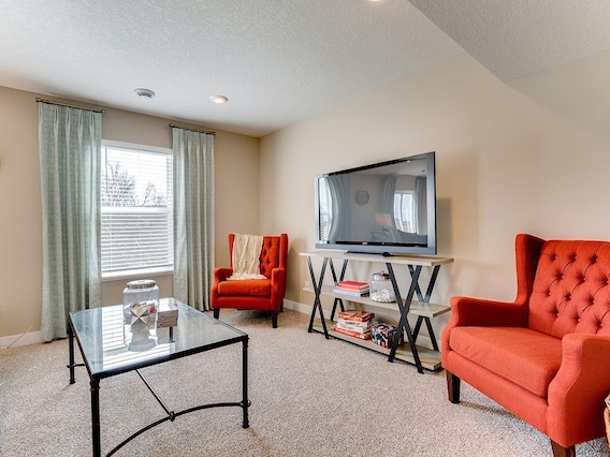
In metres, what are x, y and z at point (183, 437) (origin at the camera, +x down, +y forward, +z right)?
(1.07, 1.62, -0.62)

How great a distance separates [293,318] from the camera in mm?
3806

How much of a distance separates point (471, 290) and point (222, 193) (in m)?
3.15

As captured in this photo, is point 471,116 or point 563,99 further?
point 471,116

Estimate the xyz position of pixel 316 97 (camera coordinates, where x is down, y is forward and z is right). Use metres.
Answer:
(-1.36, 3.34, 0.11)

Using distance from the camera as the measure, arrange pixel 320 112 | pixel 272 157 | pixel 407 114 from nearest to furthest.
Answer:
pixel 407 114 → pixel 320 112 → pixel 272 157

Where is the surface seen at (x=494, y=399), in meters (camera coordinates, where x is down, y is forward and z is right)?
(0.87, 1.68, 0.95)

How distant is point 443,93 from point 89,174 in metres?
3.47

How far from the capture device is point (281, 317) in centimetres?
386

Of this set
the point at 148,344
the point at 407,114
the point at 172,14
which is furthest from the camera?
the point at 407,114

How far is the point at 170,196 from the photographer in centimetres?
392

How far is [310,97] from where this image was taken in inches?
131

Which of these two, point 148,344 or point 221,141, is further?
point 221,141

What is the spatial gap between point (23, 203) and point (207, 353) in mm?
2304

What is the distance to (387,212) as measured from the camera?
279cm

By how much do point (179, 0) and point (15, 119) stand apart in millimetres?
2276

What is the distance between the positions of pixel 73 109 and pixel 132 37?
152 centimetres

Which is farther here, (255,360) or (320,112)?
(320,112)

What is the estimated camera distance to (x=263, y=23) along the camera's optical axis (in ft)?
6.92

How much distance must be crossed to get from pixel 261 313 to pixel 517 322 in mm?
2662

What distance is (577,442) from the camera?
135 cm

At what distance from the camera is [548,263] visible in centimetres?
207

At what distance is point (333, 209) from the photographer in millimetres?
3303
